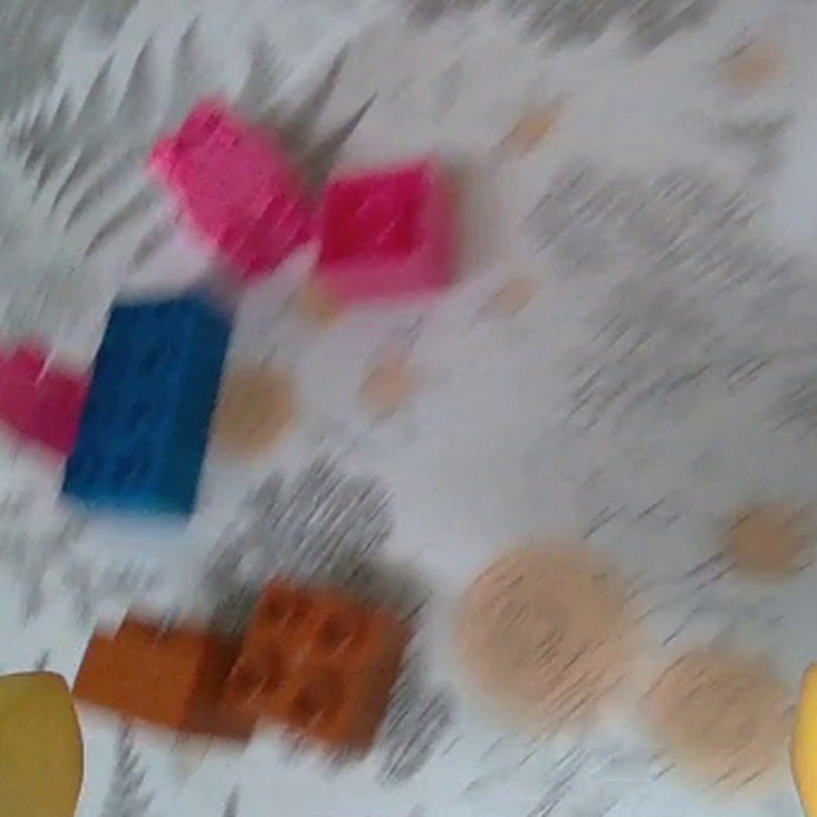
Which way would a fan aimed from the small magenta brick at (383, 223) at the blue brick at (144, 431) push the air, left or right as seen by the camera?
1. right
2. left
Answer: 2.
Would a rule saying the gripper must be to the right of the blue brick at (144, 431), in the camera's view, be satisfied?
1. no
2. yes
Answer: 2.
